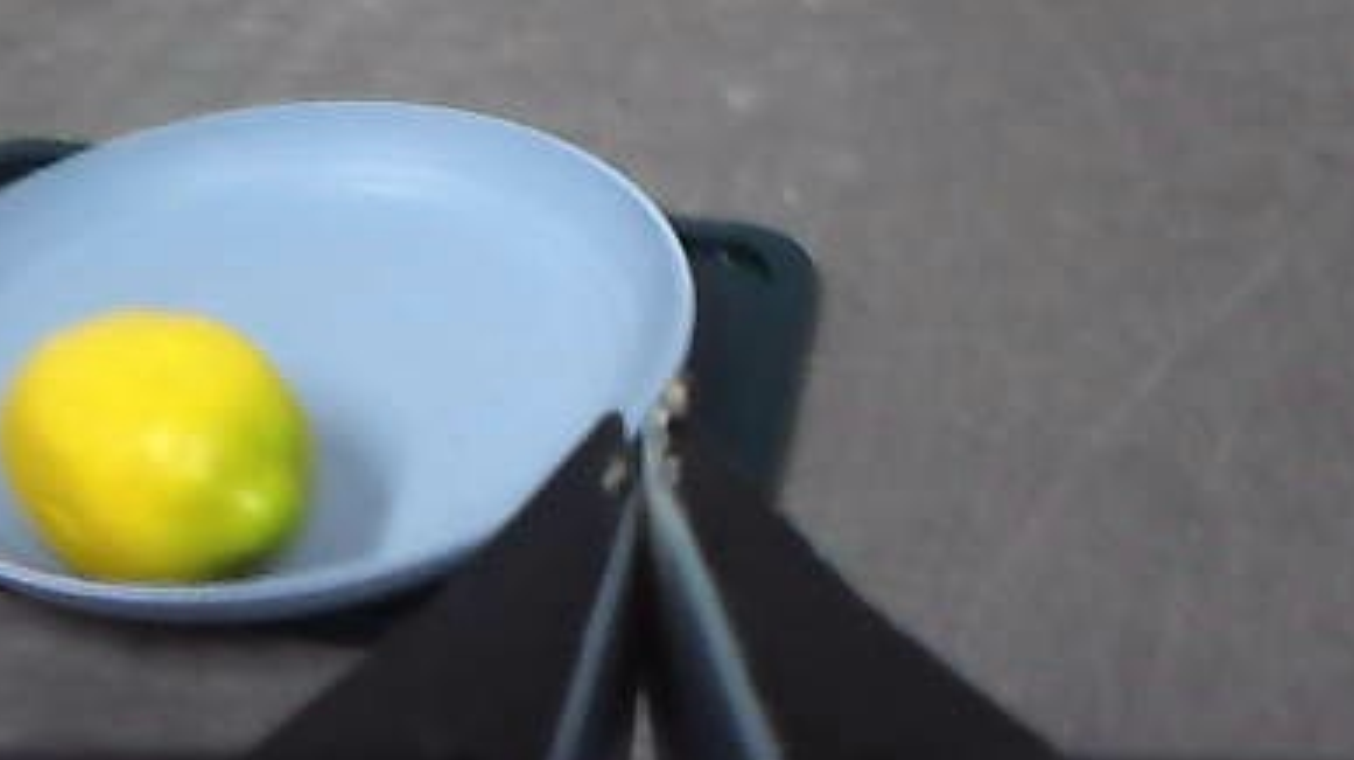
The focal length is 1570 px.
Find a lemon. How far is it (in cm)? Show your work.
Pixel: (152, 443)
Edge pixels: (153, 309), (153, 583)
Size in pixels = 583 − 309 = 274 px
True size ≈ 5.6 cm
Depth = focal length × true size ÷ size in pixels = 1570 × 5.6 ÷ 274 = 32.1 cm
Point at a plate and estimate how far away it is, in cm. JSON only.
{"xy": [439, 264], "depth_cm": 43.0}
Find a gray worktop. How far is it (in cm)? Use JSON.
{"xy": [1250, 264], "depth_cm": 44.7}
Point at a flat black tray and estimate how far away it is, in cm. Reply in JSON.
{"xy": [753, 313], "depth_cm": 42.3}
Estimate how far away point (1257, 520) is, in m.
0.364
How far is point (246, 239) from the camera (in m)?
0.438
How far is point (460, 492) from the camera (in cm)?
35.8
